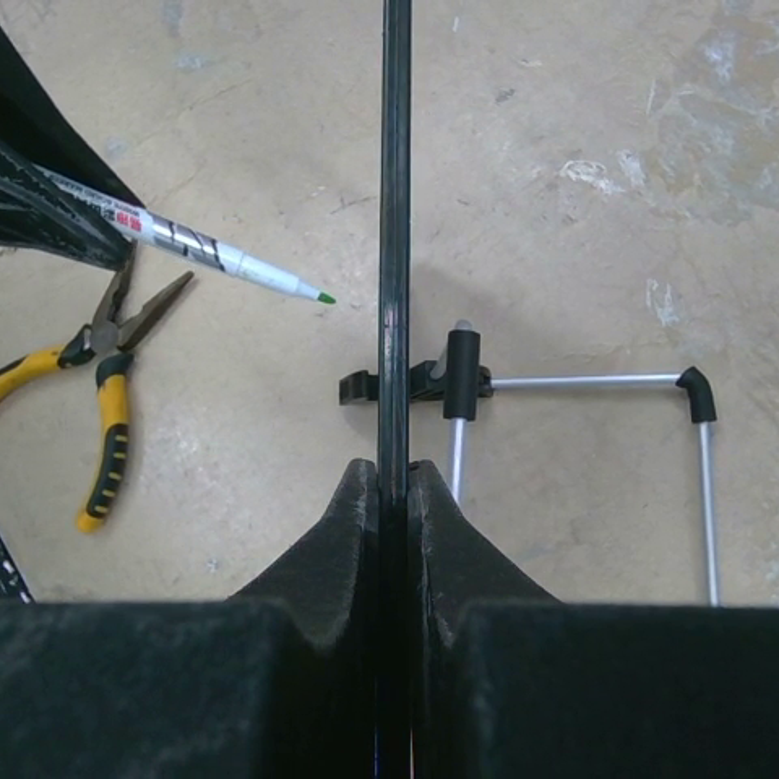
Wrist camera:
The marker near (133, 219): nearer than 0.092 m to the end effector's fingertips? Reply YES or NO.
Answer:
NO.
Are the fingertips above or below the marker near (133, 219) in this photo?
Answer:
Below.
